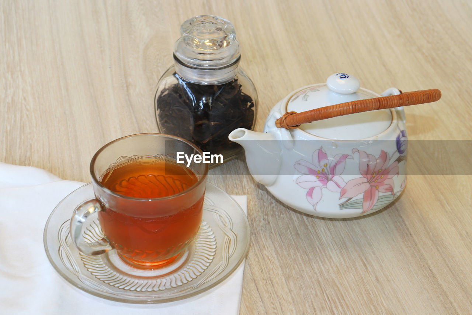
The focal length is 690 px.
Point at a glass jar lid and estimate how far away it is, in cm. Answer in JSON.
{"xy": [207, 43], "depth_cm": 57.3}
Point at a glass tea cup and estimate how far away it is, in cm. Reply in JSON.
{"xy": [143, 200], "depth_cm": 46.7}
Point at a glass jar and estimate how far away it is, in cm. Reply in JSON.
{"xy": [207, 88], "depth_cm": 58.7}
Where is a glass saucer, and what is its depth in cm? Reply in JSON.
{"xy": [151, 284], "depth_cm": 49.8}
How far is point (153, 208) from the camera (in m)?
0.473
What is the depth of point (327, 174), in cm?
54.1
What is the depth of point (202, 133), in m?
0.597
